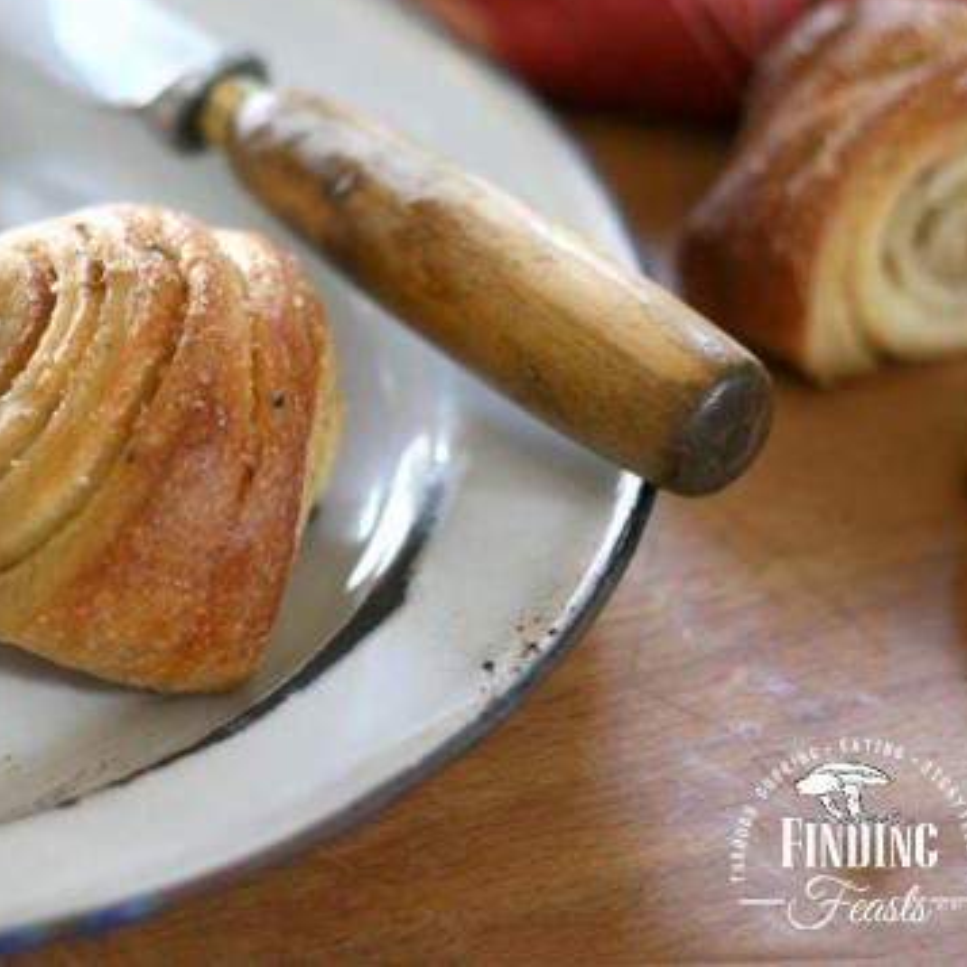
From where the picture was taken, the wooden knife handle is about 47.2 centimetres away.
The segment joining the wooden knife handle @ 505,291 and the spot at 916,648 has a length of 8.9 centimetres.
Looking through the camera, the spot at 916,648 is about 48.6 centimetres away.
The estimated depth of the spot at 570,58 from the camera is 61.7 centimetres.
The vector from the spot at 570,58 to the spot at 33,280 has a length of 19.7 centimetres.
